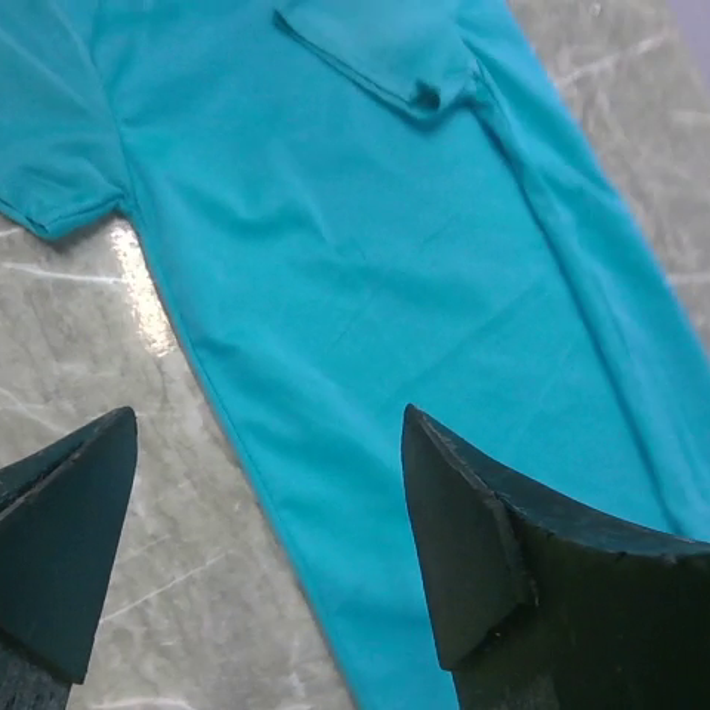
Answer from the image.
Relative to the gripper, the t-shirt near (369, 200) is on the right.
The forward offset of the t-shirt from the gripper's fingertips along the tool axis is 9.4 inches.
